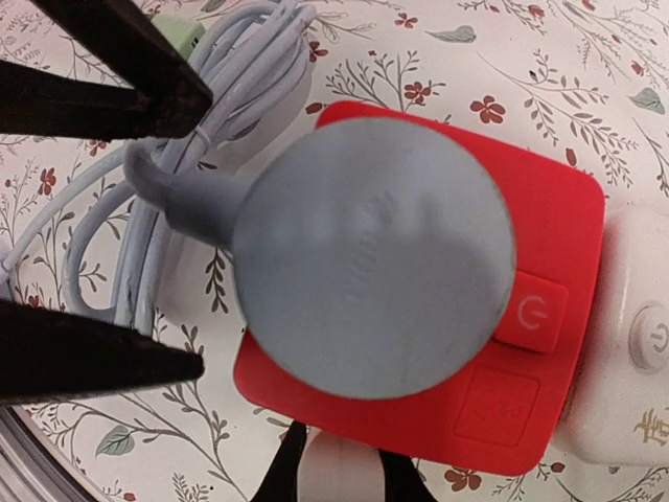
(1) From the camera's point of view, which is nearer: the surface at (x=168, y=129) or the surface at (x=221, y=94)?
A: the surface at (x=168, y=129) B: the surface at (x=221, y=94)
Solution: A
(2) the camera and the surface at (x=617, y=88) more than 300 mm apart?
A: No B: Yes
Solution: A
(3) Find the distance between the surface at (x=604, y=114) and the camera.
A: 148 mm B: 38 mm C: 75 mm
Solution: A
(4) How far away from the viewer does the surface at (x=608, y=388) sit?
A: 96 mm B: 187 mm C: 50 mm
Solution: C
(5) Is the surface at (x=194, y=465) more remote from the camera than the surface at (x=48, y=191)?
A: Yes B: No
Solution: B
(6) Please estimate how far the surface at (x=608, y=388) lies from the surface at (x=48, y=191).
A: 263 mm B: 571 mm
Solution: A
